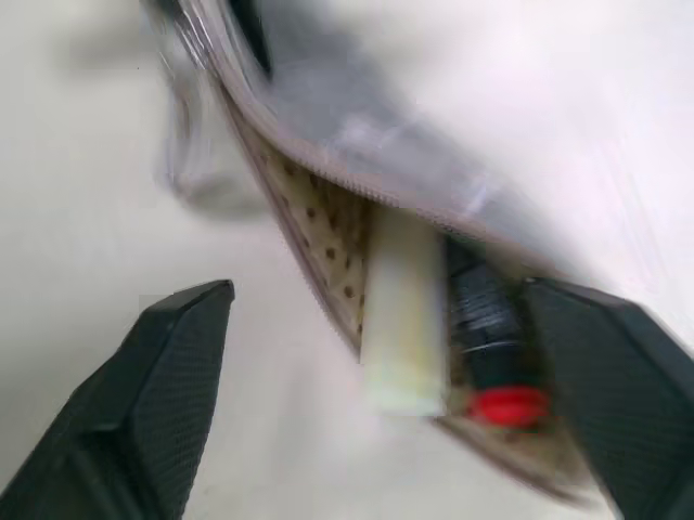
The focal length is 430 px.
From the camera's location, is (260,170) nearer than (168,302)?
No

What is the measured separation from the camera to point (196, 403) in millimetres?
78

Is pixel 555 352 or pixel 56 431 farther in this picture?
pixel 555 352

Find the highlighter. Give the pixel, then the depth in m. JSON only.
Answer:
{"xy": [403, 313], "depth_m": 0.158}

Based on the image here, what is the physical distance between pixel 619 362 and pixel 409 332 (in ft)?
0.297

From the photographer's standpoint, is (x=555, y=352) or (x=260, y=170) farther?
(x=260, y=170)

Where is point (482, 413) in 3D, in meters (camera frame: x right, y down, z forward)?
(0.051, 0.055, 0.154)

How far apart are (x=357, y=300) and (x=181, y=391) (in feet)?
0.318

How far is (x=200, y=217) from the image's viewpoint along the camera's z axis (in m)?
0.180

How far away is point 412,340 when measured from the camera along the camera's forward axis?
0.509ft

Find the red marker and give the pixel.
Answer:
[495,362]

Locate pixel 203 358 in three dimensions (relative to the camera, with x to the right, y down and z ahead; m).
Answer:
(-0.027, 0.019, 0.082)

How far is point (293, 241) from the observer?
0.155m

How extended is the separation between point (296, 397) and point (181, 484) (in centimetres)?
9.2

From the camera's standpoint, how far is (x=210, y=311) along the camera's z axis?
8.7 centimetres

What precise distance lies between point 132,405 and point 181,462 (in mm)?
19

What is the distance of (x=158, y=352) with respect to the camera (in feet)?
0.212

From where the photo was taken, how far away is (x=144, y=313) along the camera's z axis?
7.4 cm

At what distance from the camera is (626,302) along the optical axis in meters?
0.076
